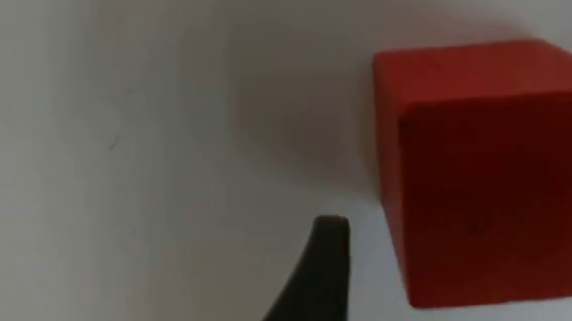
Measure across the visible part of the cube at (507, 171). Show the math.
Physical size ≈ 7.0 cm
Edge pixels: (498, 42), (517, 301)
Size in pixels = √((517 - 498)² + (301 - 42)²) = 260 px
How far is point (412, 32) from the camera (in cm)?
17.6
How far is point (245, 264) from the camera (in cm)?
19.3
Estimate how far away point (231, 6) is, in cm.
17.4
